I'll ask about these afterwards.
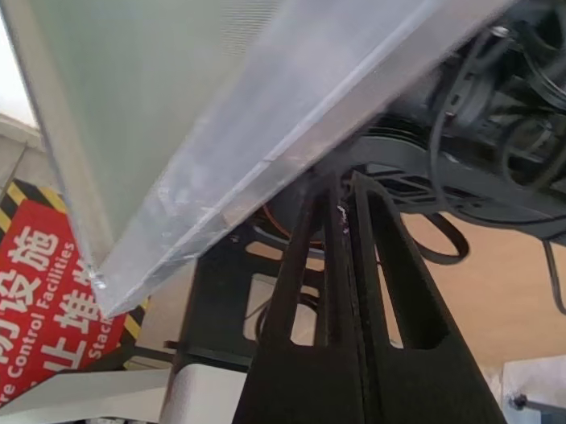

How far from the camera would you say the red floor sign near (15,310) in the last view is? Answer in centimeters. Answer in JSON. {"value_cm": 115.6}
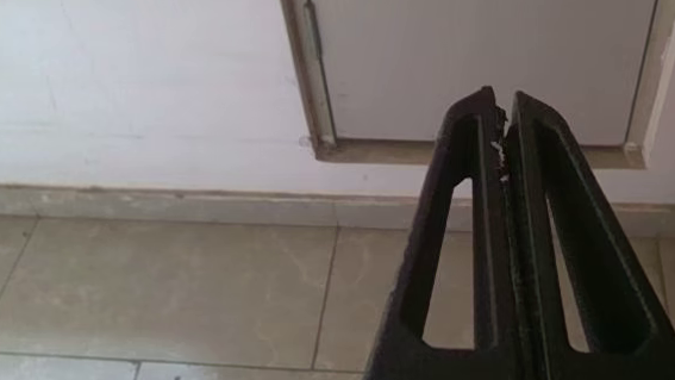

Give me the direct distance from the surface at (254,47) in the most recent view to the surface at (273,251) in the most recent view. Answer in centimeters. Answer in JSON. {"value_cm": 43.5}
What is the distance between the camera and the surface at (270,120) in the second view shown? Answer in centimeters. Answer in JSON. {"value_cm": 131.1}
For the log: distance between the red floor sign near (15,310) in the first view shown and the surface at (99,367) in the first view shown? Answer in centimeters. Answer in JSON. {"value_cm": 28.1}
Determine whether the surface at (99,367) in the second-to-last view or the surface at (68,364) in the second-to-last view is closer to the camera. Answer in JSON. {"value": "surface at (99,367) in the second-to-last view"}
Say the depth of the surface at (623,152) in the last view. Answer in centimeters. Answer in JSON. {"value_cm": 127.4}
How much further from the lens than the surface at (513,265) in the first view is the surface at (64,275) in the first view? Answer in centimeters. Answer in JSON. {"value_cm": 20.3}
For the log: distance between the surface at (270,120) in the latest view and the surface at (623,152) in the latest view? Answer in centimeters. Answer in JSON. {"value_cm": 60.0}
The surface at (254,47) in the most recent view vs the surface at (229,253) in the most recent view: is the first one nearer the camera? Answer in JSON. {"value": true}
